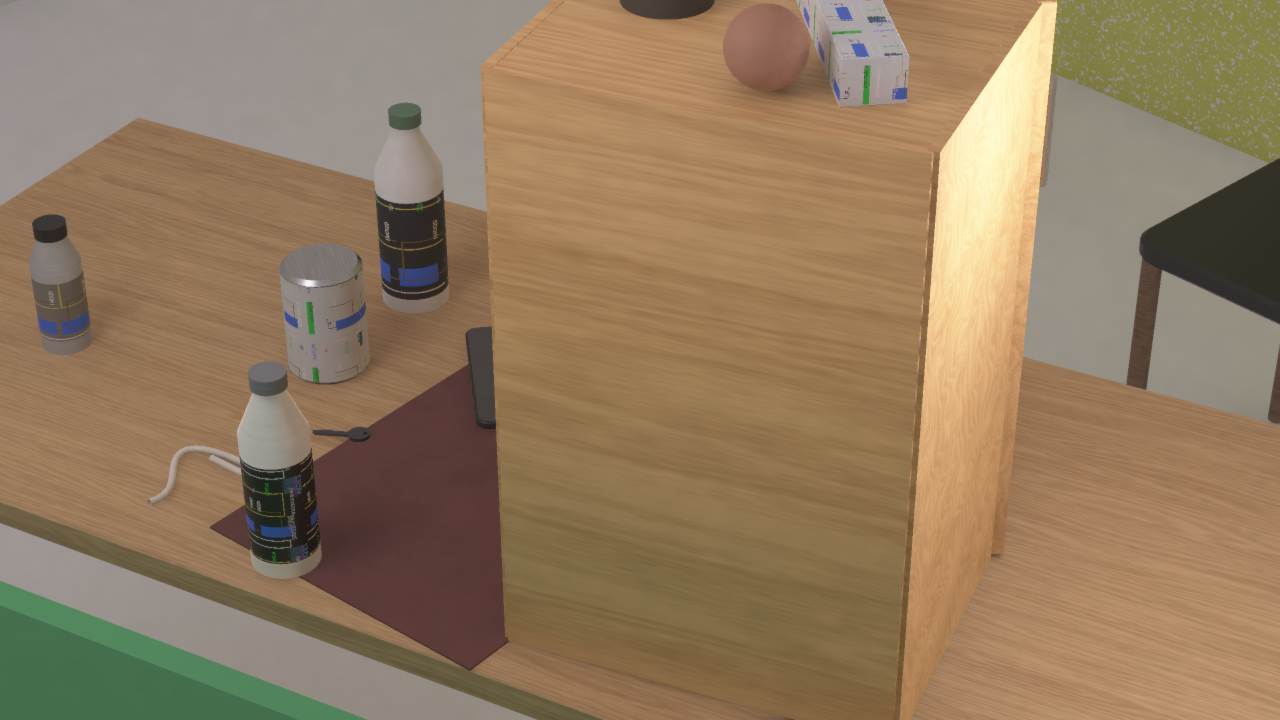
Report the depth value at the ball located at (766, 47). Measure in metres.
1.55 m
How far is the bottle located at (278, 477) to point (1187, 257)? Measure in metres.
1.62 m
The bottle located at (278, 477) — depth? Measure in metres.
1.90 m
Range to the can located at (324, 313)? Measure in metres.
2.15 m
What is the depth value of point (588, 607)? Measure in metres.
1.83 m
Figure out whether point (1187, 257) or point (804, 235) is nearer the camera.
Point (804, 235)
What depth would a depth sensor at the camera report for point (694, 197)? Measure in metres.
1.60 m
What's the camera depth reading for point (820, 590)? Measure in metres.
1.73 m
